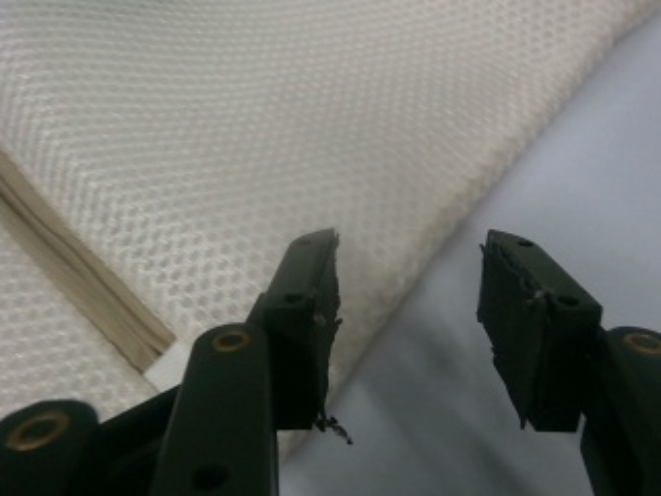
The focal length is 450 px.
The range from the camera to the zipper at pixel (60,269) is 12.9 cm.
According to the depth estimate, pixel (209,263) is 11.4 cm from the camera.
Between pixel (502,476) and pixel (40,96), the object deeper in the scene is pixel (40,96).
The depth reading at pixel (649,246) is 13.5 cm.
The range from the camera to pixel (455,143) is 14.7 cm.
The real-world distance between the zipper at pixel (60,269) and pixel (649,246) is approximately 17.6 cm.
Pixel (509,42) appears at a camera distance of 16.4 cm.
